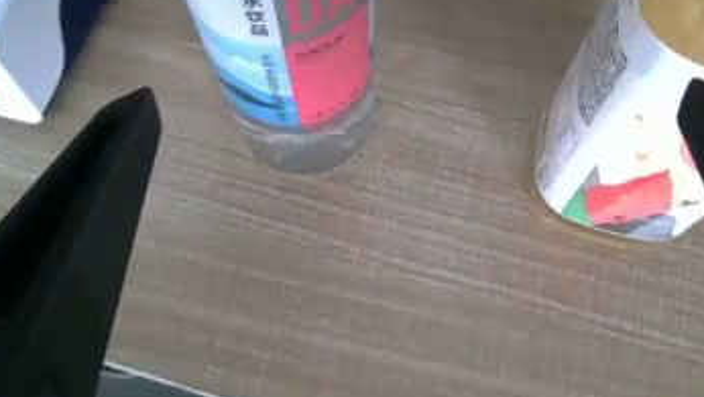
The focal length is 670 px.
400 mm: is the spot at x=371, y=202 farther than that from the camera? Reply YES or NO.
NO
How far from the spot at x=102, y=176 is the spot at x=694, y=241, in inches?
9.4 in
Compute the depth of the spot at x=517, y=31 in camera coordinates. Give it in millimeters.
I'd say 298 mm.
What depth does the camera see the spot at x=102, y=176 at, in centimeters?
Around 10.3 cm.
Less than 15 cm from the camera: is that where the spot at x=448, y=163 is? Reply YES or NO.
NO
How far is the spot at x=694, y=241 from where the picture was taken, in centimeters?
It's 26.4 cm away.
